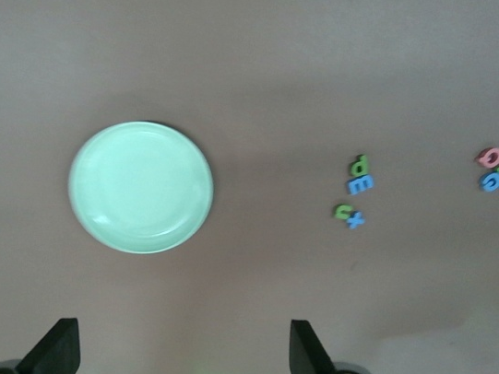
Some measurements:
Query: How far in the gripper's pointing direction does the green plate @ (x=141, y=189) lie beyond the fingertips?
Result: 38.0 cm forward.
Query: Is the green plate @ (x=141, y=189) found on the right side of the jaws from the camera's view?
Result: No
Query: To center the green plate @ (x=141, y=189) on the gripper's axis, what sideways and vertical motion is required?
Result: 8.8 cm left and 5.2 cm up.
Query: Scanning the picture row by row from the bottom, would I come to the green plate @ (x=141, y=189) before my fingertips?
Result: No.
